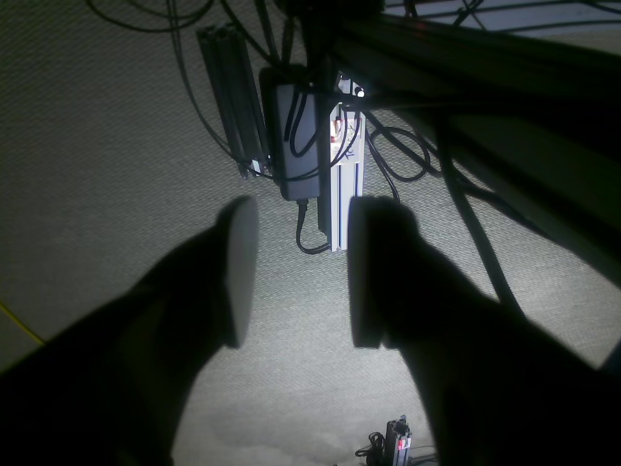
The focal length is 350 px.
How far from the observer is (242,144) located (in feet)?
1.873

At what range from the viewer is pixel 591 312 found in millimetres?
1055

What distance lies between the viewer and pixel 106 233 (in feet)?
2.151

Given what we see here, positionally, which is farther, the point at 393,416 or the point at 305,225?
the point at 393,416

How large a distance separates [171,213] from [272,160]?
221 mm

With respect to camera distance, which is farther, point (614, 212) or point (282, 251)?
point (282, 251)

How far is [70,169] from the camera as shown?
586 millimetres

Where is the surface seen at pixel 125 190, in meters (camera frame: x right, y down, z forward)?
(-0.323, -0.074, 0.615)

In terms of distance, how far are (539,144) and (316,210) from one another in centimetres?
55.7

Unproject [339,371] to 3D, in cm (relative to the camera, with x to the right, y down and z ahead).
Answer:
(8.4, 39.7, 99.9)

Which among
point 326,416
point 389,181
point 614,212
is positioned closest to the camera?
point 614,212

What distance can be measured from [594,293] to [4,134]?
4.679 ft

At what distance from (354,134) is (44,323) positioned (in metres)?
0.763

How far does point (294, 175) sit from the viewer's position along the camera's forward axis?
1.924 ft

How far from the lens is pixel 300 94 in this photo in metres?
0.513

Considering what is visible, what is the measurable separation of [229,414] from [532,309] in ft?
3.073

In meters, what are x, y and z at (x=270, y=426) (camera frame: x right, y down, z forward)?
(-0.125, 0.609, 1.100)

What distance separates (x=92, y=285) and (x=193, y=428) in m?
0.595

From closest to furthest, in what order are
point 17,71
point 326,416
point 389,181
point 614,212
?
1. point 614,212
2. point 17,71
3. point 389,181
4. point 326,416

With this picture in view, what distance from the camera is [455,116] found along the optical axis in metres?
0.193

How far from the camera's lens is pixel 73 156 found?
1.888 ft

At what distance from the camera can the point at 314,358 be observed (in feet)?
3.113

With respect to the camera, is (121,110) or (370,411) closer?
(121,110)
